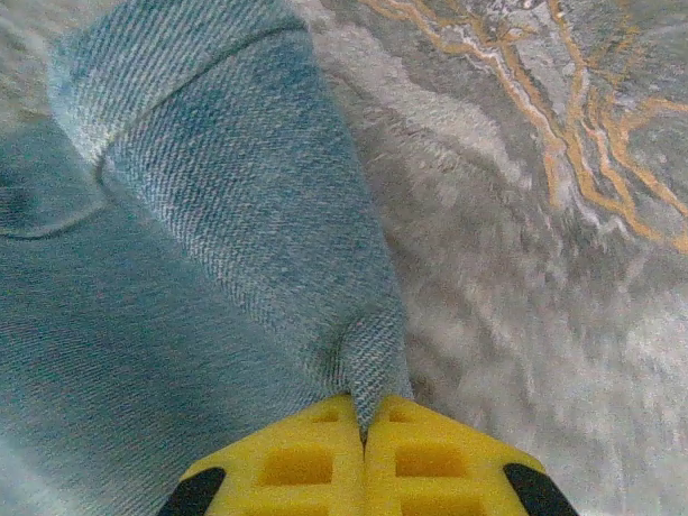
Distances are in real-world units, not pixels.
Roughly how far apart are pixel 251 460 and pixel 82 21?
15.2 cm

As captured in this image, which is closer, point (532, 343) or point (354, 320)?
point (354, 320)

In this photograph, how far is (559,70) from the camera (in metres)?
0.109

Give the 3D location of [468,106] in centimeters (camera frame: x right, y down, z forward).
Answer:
(3.3, -4.0, 11.6)

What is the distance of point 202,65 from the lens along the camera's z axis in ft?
0.313

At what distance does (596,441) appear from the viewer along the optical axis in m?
0.118

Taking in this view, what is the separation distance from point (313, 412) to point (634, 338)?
0.285 ft

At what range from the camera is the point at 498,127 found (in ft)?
0.375

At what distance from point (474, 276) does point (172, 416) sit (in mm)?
100

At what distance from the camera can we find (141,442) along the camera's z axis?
13.3cm

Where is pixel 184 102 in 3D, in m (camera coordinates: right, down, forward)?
(-0.035, -0.034, 0.097)

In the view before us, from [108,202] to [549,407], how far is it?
14.5 cm

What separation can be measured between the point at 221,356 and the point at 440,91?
0.098 metres

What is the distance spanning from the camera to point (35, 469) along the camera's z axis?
0.134 metres

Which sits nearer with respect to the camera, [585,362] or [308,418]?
[308,418]

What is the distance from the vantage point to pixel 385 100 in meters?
0.121

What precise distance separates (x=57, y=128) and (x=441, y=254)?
0.135 m

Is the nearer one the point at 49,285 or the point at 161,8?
the point at 161,8

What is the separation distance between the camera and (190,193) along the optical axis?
102 mm

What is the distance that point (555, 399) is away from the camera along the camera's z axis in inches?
4.69

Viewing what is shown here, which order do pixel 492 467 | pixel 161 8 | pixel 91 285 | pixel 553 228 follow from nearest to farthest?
pixel 492 467 < pixel 161 8 < pixel 553 228 < pixel 91 285

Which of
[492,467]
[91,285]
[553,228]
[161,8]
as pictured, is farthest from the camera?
[91,285]

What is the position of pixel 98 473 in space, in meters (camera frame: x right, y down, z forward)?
(-0.073, 0.064, 0.131)
